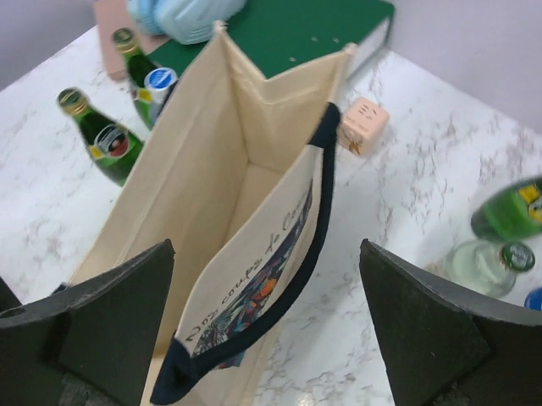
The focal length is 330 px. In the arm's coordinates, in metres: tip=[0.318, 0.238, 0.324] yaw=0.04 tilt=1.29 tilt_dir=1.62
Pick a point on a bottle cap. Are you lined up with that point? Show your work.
Bottle cap: pixel (517, 255)
Going straight down, the gripper lands at: (276, 318)
Error right in the image ~ 0.209 m
Error up in the image ~ 0.031 m
Image right, in the arm's axes = (cos(yaw), sin(yaw)) = (cos(0.04), sin(0.04)) = (0.999, 0.040)
Image up, in the arm's axes = (-sin(yaw), cos(yaw)) = (-0.040, 0.999)
Move = error right * image right + error up * image up = 0.209 * (0.999, 0.040) + 0.031 * (-0.040, 0.999) = (0.208, 0.039) m
Goal = tip + move = (0.318, 0.238) + (0.208, 0.039) = (0.526, 0.277) m
Length of the move = sqrt(0.208**2 + 0.039**2) = 0.212 m
Lined up (within 0.02 m)? 0.212 >= 0.02, so no
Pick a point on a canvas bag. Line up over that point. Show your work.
Canvas bag: pixel (230, 181)
Going straight down, the gripper lands at: (276, 318)
Error right in the image ~ -0.049 m
Error up in the image ~ 0.142 m
Image right, in the arm's axes = (cos(yaw), sin(yaw)) = (cos(0.04), sin(0.04)) = (0.999, 0.040)
Image up, in the arm's axes = (-sin(yaw), cos(yaw)) = (-0.040, 0.999)
Move = error right * image right + error up * image up = -0.049 * (0.999, 0.040) + 0.142 * (-0.040, 0.999) = (-0.055, 0.140) m
Goal = tip + move = (0.318, 0.238) + (-0.055, 0.140) = (0.263, 0.378) m
Length of the move = sqrt((-0.055)**2 + 0.140**2) = 0.150 m
Lined up before moving (within 0.02 m)? 0.150 >= 0.02, so no
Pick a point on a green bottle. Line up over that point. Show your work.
Green bottle: pixel (140, 65)
Going straight down, the gripper lands at: (276, 318)
Error right in the image ~ -0.160 m
Error up in the image ~ 0.282 m
Image right, in the arm's axes = (cos(yaw), sin(yaw)) = (cos(0.04), sin(0.04)) = (0.999, 0.040)
Image up, in the arm's axes = (-sin(yaw), cos(yaw)) = (-0.040, 0.999)
Move = error right * image right + error up * image up = -0.160 * (0.999, 0.040) + 0.282 * (-0.040, 0.999) = (-0.171, 0.275) m
Goal = tip + move = (0.318, 0.238) + (-0.171, 0.275) = (0.147, 0.513) m
Length of the move = sqrt((-0.171)**2 + 0.275**2) = 0.324 m
Lined up before moving (within 0.02 m)? 0.324 >= 0.02, so no
